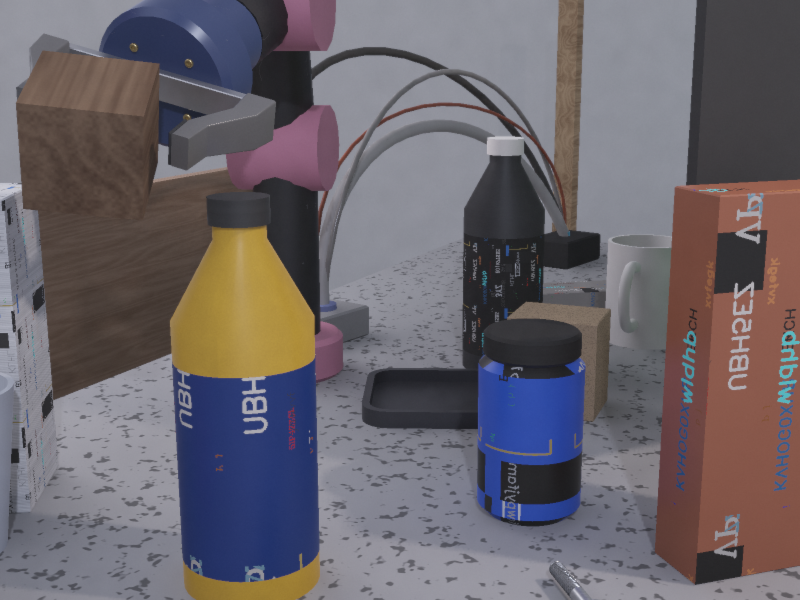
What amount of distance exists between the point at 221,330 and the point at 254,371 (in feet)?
0.080

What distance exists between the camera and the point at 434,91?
171.45 inches

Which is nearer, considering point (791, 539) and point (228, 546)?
point (228, 546)

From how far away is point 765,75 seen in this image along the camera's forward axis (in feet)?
1.909

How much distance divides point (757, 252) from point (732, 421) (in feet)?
0.278

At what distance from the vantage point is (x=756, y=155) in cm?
59.1

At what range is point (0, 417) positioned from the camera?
56.7 centimetres

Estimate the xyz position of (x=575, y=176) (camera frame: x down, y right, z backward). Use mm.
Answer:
(-381, 541, -3348)

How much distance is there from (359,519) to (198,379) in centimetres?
16.8

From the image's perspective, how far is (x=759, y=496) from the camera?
0.552m

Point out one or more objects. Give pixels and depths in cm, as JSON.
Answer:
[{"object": "bottle", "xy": [245, 415], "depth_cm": 50.6}, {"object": "block", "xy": [89, 135], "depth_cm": 52.4}]

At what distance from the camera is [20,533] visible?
24.13 inches

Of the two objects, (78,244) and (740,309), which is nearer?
(740,309)

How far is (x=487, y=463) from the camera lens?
62.0cm

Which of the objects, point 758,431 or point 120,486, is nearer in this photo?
point 758,431

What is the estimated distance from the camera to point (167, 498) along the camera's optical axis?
65.9 centimetres

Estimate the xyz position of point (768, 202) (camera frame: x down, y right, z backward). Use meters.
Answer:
(-0.046, 0.175, -0.515)

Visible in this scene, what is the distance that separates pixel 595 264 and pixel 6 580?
927 millimetres
